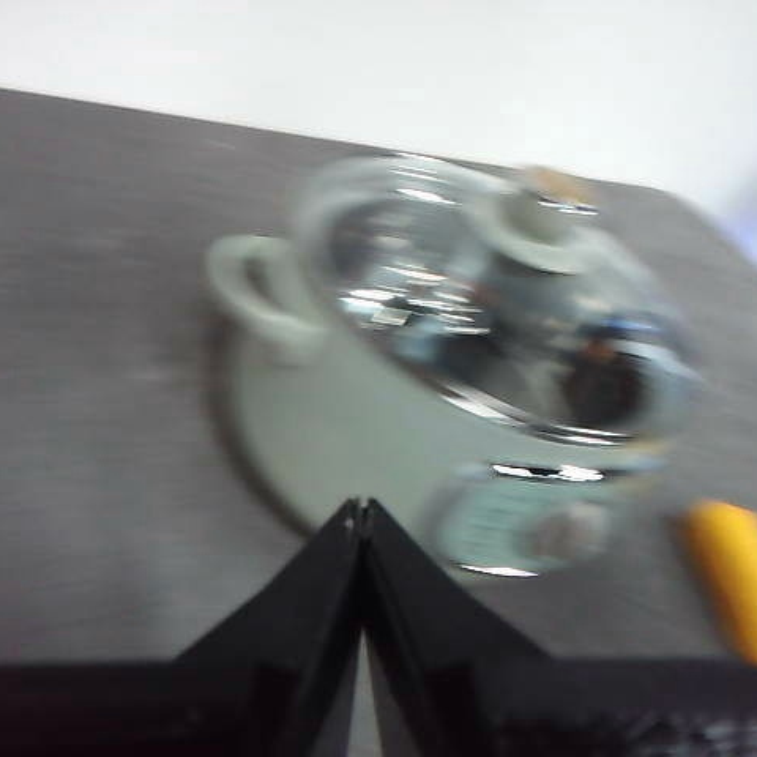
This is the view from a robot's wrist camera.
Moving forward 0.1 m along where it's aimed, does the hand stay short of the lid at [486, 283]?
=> yep
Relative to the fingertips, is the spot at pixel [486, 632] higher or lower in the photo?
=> lower
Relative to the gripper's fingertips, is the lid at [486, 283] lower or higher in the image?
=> higher
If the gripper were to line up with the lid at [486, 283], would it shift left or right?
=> right
